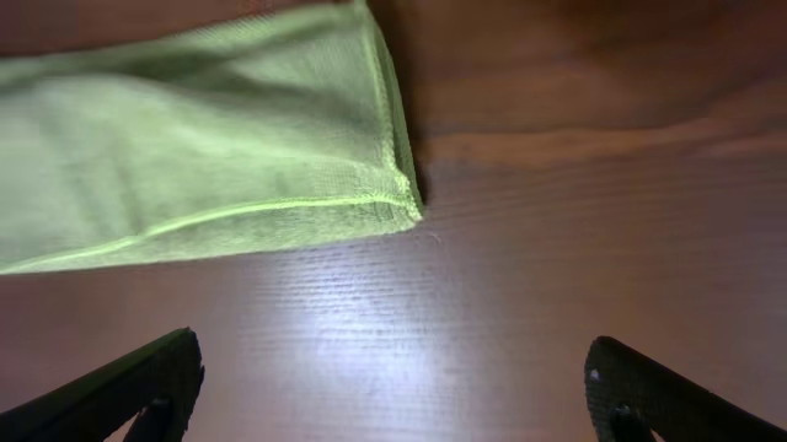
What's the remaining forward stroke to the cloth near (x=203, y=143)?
4.6 inches
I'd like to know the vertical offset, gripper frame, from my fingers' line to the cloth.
1.0 inches up
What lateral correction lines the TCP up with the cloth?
3.5 inches to the left
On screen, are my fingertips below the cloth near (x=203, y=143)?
yes
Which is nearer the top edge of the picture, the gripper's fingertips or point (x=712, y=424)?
the gripper's fingertips
